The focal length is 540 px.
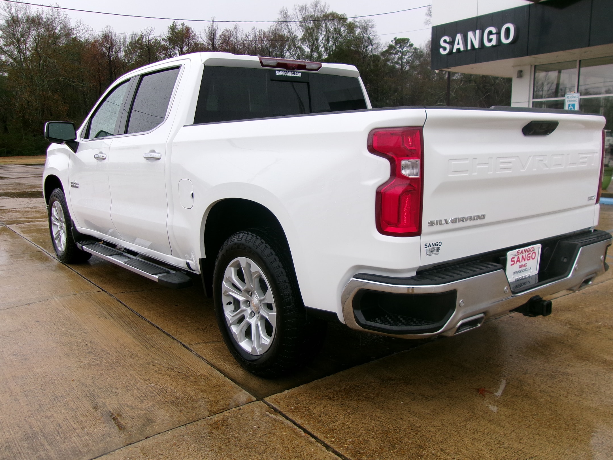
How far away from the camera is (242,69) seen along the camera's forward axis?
4.17 m

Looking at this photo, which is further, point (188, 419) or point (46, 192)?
point (46, 192)

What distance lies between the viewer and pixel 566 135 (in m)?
3.24

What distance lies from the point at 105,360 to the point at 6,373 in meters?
0.58

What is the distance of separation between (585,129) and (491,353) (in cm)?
161

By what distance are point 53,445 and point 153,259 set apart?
2289 mm

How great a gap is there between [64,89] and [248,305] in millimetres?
44658

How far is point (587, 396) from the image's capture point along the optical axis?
10.1ft

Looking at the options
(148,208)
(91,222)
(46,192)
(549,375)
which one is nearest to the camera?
(549,375)

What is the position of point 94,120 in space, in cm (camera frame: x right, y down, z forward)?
(-211, -110, 540)

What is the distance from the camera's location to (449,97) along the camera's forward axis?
31114mm

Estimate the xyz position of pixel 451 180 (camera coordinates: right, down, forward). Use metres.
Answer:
(0.70, -0.24, 2.56)

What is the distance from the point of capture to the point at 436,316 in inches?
99.7

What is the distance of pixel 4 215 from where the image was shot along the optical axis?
33.5ft

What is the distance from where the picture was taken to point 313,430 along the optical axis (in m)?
2.71

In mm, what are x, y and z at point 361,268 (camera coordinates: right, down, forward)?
(266, 189, 2598)

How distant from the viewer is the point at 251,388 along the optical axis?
319 cm

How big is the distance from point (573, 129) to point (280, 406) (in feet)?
7.91

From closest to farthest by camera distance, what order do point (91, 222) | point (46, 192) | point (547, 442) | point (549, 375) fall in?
1. point (547, 442)
2. point (549, 375)
3. point (91, 222)
4. point (46, 192)

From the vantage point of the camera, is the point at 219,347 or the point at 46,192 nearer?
the point at 219,347

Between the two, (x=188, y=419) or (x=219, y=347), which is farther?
(x=219, y=347)

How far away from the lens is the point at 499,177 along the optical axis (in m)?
2.79

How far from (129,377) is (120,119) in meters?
2.46
